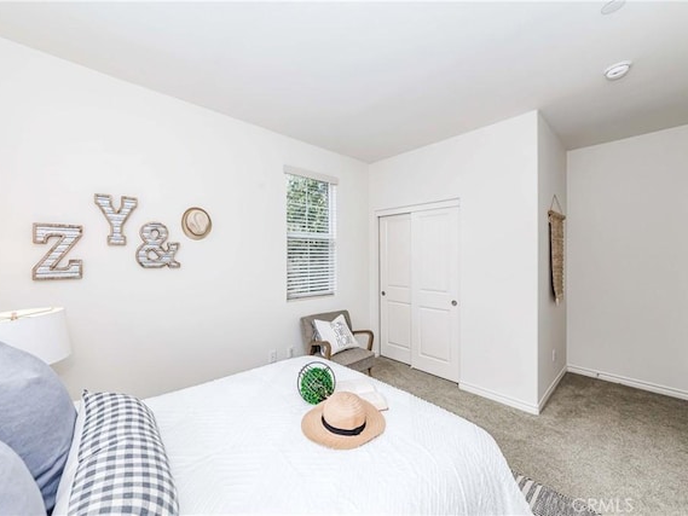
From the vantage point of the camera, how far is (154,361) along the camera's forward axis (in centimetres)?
241

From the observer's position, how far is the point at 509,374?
117 inches

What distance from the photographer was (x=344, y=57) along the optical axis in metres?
2.03

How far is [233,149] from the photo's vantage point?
290cm

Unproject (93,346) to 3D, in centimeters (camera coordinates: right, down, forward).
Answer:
(-177, 62, 213)

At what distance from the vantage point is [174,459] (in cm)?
122

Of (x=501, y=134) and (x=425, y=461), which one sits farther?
(x=501, y=134)

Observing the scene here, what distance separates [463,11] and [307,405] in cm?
231

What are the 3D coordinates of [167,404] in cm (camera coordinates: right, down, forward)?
(-96, 80, 165)

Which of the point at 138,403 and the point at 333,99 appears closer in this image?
the point at 138,403

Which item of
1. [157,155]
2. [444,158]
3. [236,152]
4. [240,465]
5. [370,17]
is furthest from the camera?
[444,158]

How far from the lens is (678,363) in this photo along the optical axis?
3.18 meters

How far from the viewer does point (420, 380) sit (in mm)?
3555

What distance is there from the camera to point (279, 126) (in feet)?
10.1

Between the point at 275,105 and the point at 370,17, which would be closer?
the point at 370,17

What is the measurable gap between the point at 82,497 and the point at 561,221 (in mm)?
4347

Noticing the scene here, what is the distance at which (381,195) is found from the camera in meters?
4.19

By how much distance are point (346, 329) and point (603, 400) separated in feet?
8.66

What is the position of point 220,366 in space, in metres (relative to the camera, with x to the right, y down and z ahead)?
(-1.14, 1.00, 2.80)

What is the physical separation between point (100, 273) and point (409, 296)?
3.21 metres

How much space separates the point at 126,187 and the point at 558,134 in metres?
4.16

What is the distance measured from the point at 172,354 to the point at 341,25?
8.76 feet

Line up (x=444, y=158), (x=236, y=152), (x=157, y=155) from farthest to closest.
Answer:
(x=444, y=158), (x=236, y=152), (x=157, y=155)
